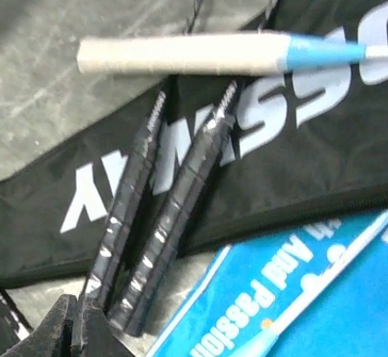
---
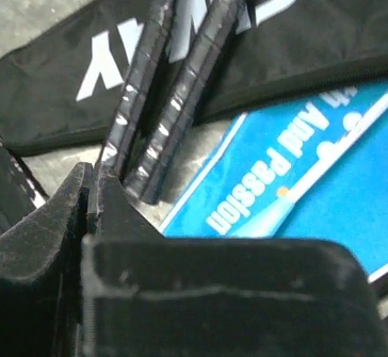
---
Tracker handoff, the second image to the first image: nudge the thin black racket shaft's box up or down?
down
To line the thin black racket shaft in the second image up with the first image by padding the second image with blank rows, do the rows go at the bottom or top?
top
